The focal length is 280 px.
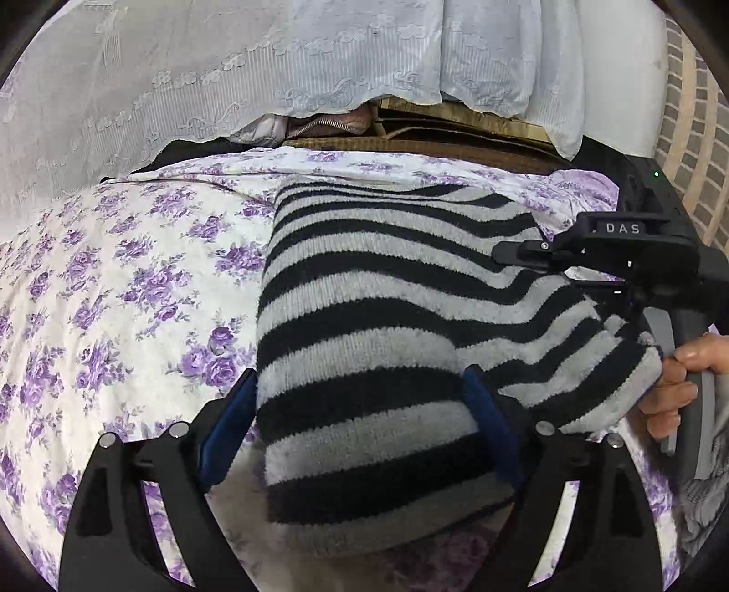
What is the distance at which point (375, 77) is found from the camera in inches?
15.50

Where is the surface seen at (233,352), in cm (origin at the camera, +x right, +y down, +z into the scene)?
(-7.6, 3.2, 15.5)

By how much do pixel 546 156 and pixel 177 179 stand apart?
0.781m

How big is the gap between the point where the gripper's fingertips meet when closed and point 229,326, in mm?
96

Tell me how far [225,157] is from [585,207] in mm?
569

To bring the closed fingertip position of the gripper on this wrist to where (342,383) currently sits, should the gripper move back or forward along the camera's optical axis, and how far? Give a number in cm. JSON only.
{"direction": "back", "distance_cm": 4.4}

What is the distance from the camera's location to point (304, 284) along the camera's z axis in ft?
0.366

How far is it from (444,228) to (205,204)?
28.2 cm

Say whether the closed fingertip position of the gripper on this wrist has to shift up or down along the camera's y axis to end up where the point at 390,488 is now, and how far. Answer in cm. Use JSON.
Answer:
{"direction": "down", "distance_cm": 2.2}

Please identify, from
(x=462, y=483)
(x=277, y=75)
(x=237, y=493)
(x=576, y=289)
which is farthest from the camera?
(x=277, y=75)

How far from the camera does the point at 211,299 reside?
0.614 ft

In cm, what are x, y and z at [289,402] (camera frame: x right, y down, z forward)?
(-2.4, 3.4, 8.7)

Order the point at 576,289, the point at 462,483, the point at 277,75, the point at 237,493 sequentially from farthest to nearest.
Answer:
the point at 277,75
the point at 576,289
the point at 237,493
the point at 462,483

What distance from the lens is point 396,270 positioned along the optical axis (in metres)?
0.123

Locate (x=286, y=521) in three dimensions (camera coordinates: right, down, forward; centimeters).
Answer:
(-2.4, 7.2, 6.8)

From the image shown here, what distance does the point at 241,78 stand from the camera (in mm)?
375

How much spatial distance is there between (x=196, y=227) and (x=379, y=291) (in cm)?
25.0

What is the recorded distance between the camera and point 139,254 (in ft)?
0.754

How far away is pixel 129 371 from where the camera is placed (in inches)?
5.24

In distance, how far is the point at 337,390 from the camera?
0.085 meters

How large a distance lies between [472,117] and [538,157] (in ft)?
0.670

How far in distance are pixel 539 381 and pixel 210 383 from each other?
0.559 ft

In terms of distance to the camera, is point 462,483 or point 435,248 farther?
point 435,248

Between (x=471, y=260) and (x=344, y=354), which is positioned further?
(x=471, y=260)

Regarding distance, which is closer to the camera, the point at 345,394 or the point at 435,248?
the point at 345,394

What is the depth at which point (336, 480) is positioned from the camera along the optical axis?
7.1 cm

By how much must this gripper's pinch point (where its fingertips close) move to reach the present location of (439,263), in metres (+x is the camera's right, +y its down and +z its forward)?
(0.042, -0.054, 0.013)
